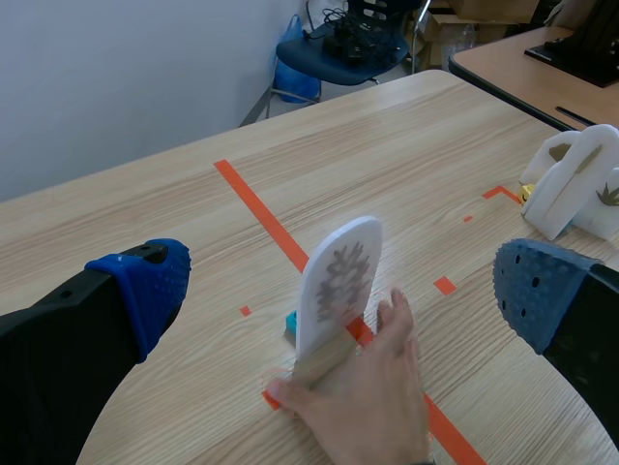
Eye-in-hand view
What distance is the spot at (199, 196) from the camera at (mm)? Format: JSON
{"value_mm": 494}

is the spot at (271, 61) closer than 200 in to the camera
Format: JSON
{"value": true}

